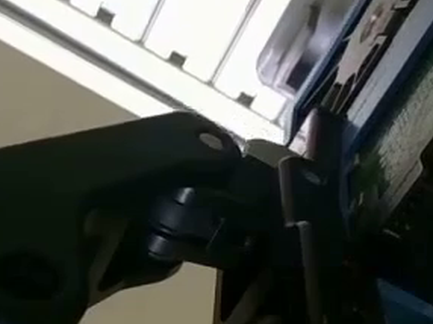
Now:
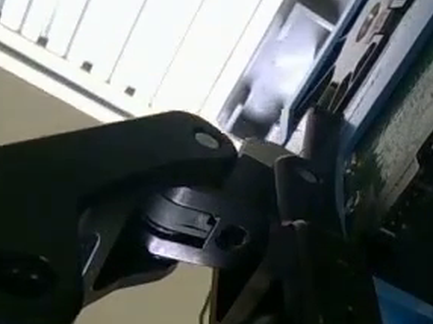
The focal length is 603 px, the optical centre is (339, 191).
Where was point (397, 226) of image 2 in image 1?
moved
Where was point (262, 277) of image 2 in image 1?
on the gripper
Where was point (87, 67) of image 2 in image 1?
out of view
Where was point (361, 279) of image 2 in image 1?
on the gripper
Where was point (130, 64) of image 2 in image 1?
out of view
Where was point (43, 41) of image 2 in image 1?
out of view
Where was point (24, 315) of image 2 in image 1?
on the gripper
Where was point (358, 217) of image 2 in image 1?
moved
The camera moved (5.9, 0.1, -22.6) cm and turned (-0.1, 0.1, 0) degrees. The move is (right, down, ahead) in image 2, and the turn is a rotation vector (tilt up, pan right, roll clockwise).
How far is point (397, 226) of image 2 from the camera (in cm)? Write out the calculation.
Same point in image 1: it moved, so can't triangulate
Estimated depth ≈ 11.9 cm
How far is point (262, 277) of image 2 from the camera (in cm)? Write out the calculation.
Same point in image 1: it moves with the camera, so can't triangulate
Estimated depth ≈ 10.1 cm
